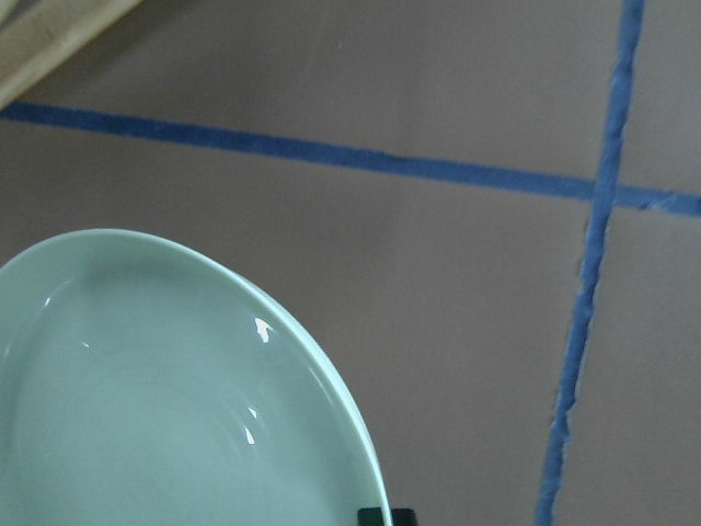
Operator: In this image, which is closer: the point at (468, 437) or the plate @ (164, 406)?
Robot: the plate @ (164, 406)
Operator: Check: the point at (167, 281) nearer than 10 cm to camera? (yes/no)
Robot: no
Operator: Find the distance between the point at (320, 25) and the camera.
Robot: about 25.7 cm
Operator: how about the point at (204, 71), is it farther than 10 cm from the camera
(yes/no)
Robot: yes
Operator: Give the depth of the point at (164, 392) relative to the camera.
Robot: about 19.0 cm
Operator: Estimate the camera's range to the point at (153, 19).
Robot: about 26.6 cm
Operator: Find the distance between the point at (629, 208) and the camera.
Robot: about 24.2 cm
Operator: What's the straight distance from the point at (629, 208) over to the plate @ (164, 406)?
Robot: about 22.3 cm
